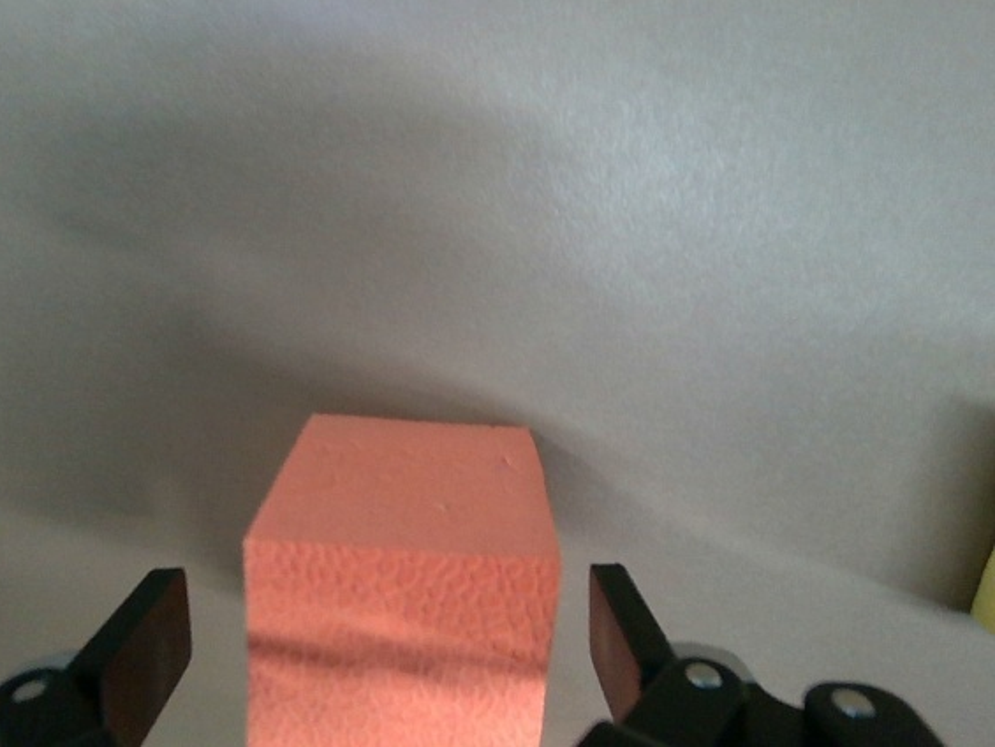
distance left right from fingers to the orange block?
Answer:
Roughly 0.004 m right.
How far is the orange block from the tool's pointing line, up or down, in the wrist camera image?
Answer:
Roughly 0.023 m up.
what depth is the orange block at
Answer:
It's 0.122 m away.
